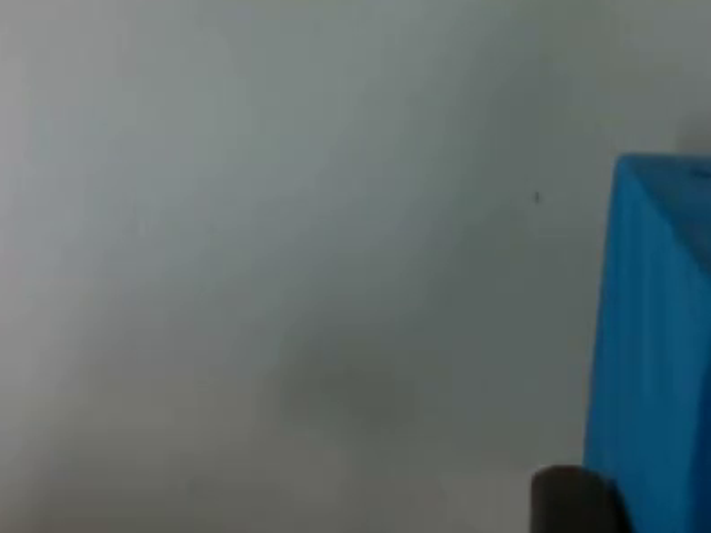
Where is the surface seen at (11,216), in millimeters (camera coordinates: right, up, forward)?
(-49, 7, 160)

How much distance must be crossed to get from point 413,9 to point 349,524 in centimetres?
7.3

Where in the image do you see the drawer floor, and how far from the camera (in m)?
[210,149], 0.157 m

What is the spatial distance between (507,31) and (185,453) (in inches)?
2.93

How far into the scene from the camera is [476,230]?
0.153 meters

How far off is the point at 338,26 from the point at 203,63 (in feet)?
0.065

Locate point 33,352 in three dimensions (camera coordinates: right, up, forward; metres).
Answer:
(-0.045, -0.012, 0.159)

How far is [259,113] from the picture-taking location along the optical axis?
0.156 m

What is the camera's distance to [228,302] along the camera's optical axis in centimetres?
15.7

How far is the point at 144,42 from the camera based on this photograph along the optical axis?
0.157 metres

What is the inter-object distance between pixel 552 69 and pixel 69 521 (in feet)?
0.303

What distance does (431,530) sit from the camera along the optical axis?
0.153 m

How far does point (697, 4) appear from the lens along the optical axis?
0.151 meters

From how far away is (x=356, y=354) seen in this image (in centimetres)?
15.5

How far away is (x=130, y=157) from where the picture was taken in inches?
6.20
